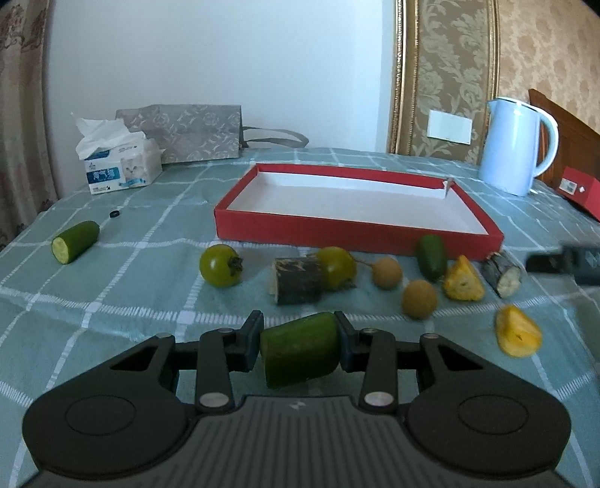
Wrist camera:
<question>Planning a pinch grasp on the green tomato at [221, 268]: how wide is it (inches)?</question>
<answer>Somewhere near 1.4 in.</answer>
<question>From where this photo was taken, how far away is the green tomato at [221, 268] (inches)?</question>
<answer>Looks like 8.2 in.</answer>
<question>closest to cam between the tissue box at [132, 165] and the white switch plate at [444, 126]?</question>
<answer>The tissue box is closer.</answer>
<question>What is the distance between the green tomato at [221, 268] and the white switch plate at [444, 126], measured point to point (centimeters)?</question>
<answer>It comes to 84.3 cm.</answer>
